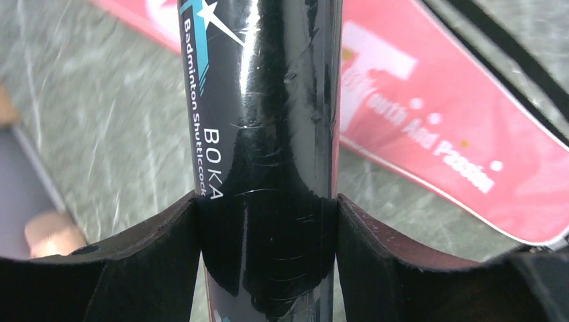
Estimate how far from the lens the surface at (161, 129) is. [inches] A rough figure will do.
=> Around 13 in.
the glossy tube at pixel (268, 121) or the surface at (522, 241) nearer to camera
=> The glossy tube at pixel (268, 121).
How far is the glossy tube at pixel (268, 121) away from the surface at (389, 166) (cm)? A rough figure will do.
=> Around 23 cm.
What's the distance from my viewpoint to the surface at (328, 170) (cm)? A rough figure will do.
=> Around 11 cm.
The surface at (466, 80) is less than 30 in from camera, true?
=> Yes.
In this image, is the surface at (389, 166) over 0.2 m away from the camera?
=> Yes.
